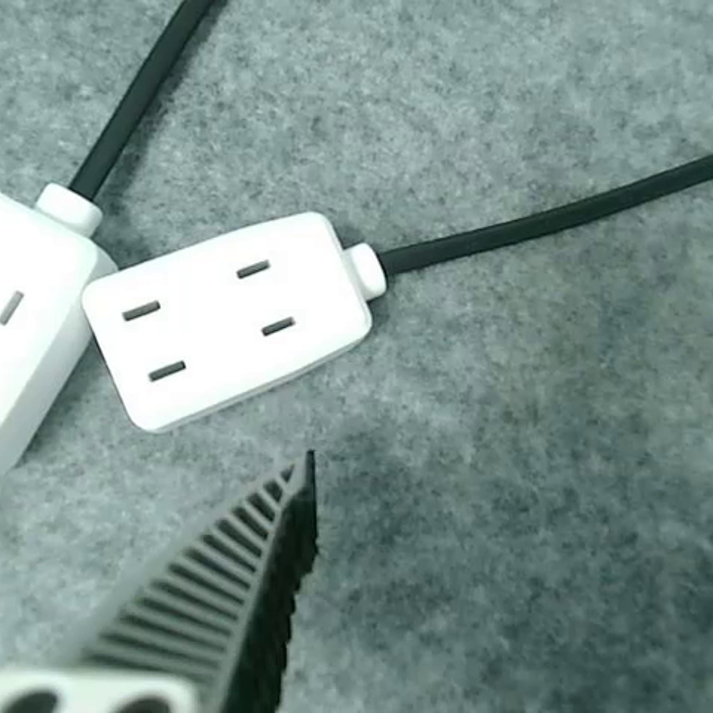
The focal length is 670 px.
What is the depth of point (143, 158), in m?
0.148
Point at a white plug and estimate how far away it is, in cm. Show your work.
Location: (225, 318)
Endpoints: (107, 365), (374, 257)
Span in pixels = sqrt((374 - 107)^2 + (365 - 257)^2) = 288 px
True span: about 5.7 cm
Depth = focal length * true span / span in pixels = 670 * 5.7 / 288 = 13.3 cm
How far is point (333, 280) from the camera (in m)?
0.131
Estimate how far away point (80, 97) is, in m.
0.148
